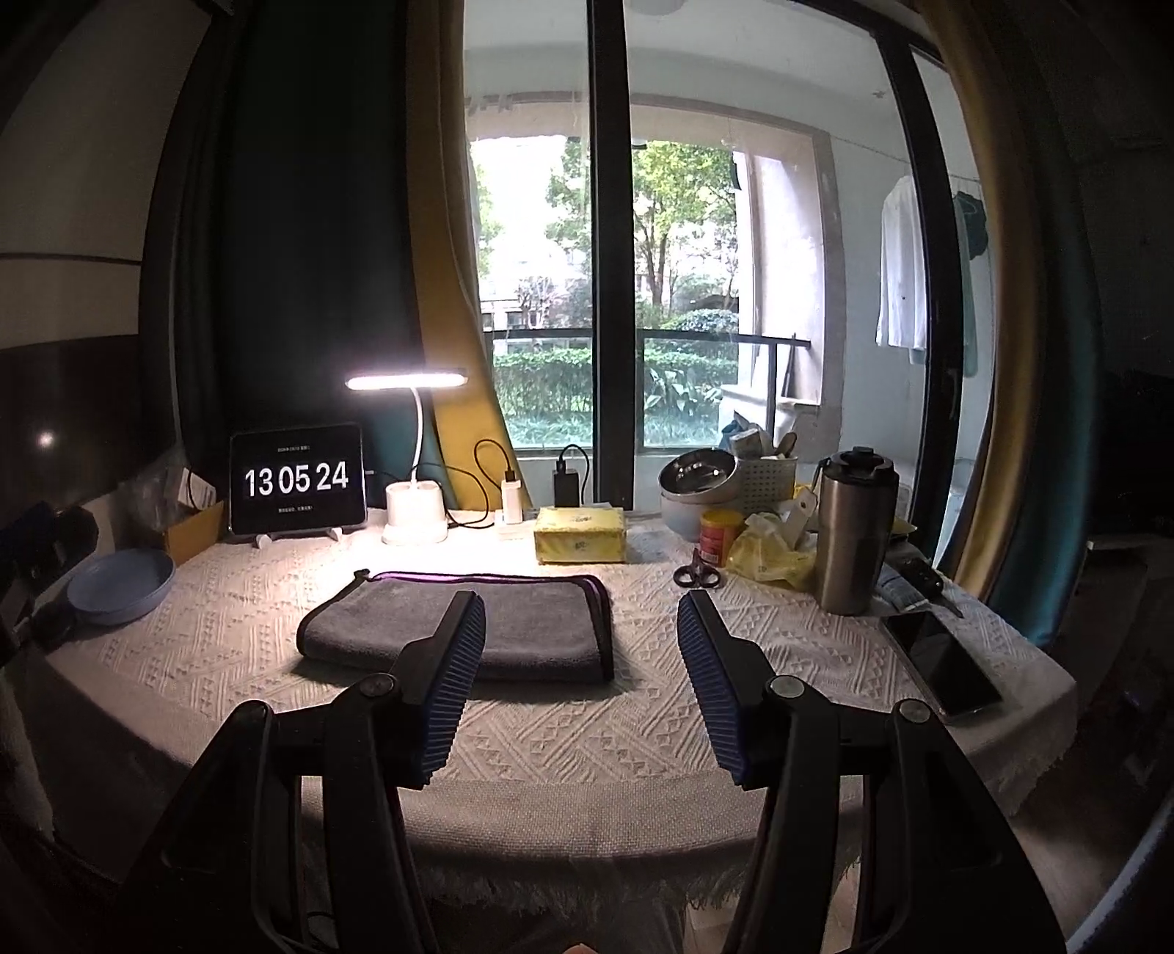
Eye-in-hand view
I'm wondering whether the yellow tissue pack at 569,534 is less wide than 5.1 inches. yes
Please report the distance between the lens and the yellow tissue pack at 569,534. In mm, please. 585 millimetres.
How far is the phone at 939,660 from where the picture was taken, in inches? Approximately 11.8 inches.
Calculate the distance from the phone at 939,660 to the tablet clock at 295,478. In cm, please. Roughly 90.1 centimetres in a straight line.
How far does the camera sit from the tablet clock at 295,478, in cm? Close to 64.7 centimetres.
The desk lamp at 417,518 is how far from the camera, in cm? Roughly 68.1 centimetres from the viewpoint.
